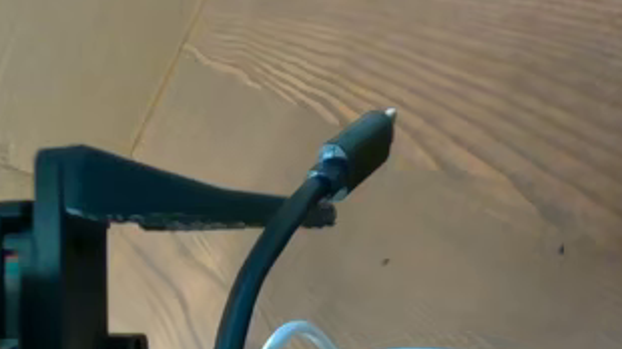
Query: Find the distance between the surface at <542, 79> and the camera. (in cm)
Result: approximately 43.0 centimeters
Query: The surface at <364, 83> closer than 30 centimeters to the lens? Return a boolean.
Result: false
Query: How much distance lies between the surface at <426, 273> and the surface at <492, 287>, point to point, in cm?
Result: approximately 5.1 centimeters
